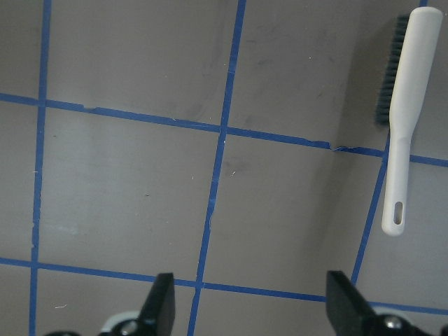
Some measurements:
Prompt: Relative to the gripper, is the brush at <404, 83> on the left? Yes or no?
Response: no

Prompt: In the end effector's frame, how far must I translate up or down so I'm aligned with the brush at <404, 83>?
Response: up by 13.6 cm

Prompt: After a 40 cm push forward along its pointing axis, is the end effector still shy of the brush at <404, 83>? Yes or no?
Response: no

